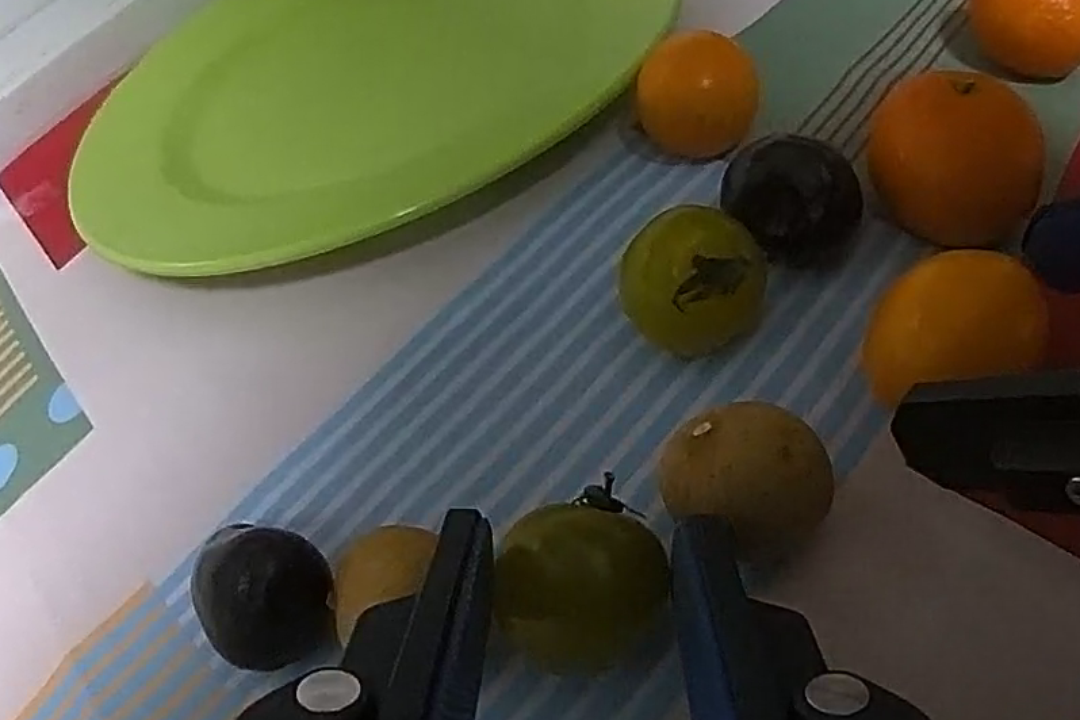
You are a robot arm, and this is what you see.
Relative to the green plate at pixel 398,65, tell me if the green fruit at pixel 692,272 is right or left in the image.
Right
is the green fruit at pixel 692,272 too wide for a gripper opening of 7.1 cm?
Nope
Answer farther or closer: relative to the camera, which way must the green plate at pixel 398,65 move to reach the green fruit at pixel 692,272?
Closer
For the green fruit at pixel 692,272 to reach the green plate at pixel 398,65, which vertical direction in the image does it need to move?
Up
